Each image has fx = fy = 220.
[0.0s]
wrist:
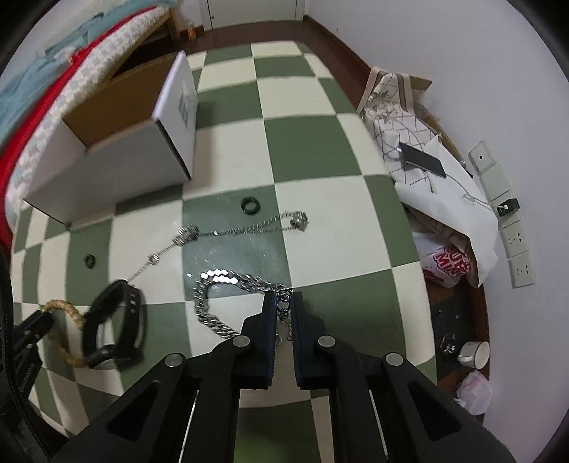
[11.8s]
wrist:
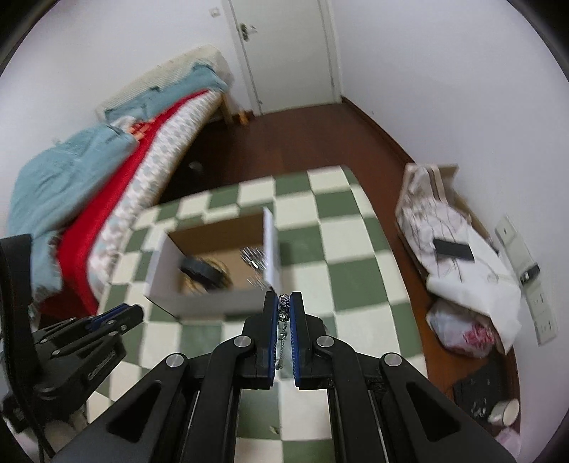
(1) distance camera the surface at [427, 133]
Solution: 77.5 centimetres
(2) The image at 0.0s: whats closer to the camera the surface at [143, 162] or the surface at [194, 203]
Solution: The surface at [143, 162]
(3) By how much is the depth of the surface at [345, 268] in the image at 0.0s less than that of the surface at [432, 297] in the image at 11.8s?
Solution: 49.2 centimetres
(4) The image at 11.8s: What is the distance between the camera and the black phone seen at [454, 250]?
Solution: 51.3 centimetres
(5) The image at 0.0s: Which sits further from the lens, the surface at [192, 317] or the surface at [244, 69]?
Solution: The surface at [244, 69]
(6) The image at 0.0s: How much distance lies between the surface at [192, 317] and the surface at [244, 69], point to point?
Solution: 29.3 centimetres
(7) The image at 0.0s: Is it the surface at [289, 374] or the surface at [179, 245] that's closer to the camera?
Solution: The surface at [289, 374]
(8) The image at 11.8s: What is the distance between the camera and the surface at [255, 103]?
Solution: 189.3 centimetres
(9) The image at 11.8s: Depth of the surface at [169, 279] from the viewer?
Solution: 30.8 centimetres
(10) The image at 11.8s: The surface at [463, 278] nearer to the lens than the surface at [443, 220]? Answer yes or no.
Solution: Yes
